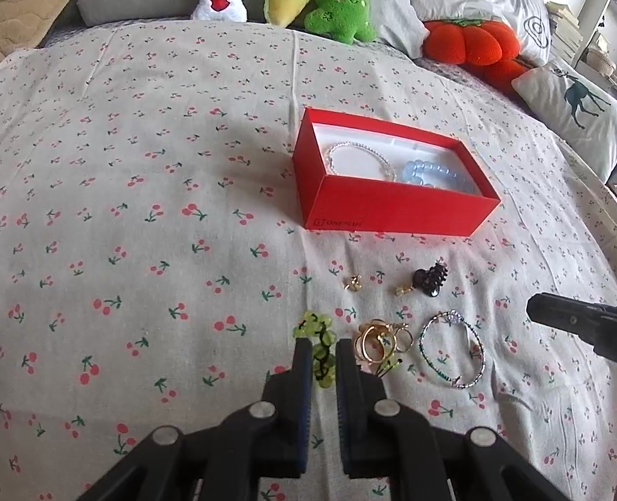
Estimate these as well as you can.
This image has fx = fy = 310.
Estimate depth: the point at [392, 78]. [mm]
437 mm

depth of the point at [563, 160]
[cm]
50.4 cm

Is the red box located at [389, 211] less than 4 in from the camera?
no

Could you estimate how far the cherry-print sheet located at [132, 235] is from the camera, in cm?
19.3 cm

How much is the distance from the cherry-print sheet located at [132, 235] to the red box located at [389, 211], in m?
0.194 m

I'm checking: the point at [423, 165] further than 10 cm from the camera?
yes

